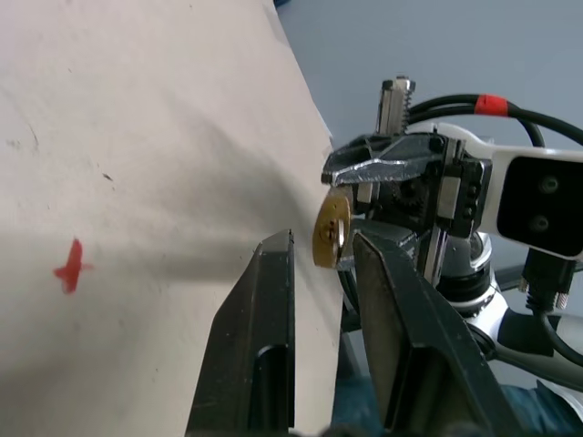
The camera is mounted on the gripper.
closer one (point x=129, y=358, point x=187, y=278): point x=129, y=358
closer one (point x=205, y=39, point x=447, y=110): point x=447, y=110
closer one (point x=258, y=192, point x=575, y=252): point x=575, y=252
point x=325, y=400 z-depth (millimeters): 234
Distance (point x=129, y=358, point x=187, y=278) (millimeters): 44
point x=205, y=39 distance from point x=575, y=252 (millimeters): 262
